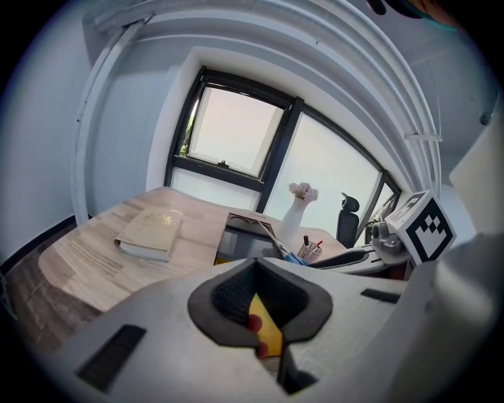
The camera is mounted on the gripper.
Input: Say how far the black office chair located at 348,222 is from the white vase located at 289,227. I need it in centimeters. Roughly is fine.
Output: Around 82 centimetres
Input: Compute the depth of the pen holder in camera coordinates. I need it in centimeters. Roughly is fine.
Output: Around 42 centimetres
